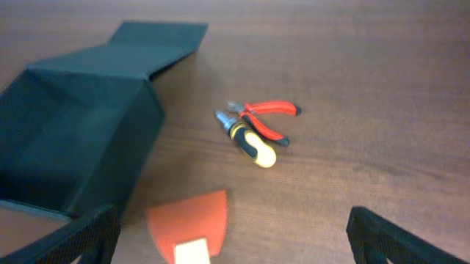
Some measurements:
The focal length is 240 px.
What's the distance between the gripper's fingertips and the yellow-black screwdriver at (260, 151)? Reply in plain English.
The fingertips are 7.9 inches from the yellow-black screwdriver at (260, 151).
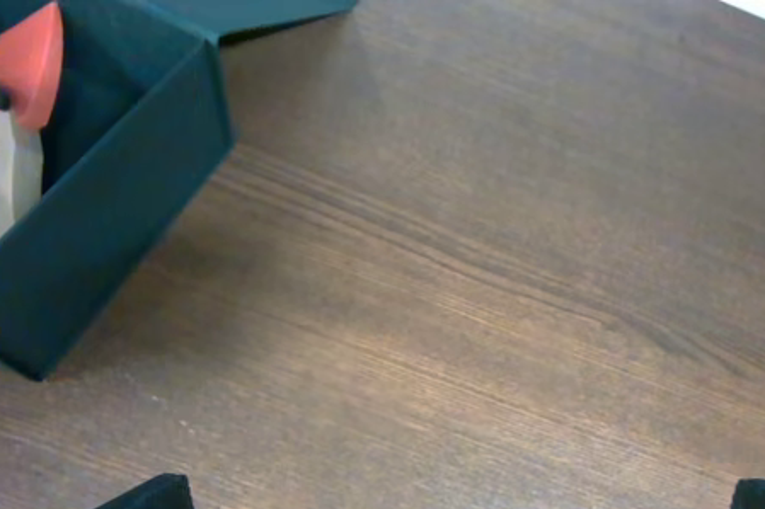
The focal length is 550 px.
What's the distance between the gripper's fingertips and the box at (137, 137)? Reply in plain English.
The fingertips are 10.3 inches from the box at (137, 137).
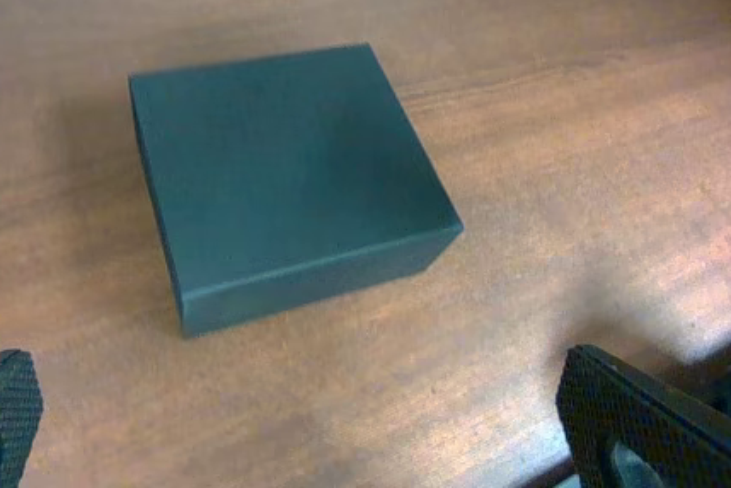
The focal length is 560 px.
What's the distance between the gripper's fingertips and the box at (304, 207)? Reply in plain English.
The fingertips are 11.2 inches from the box at (304, 207).
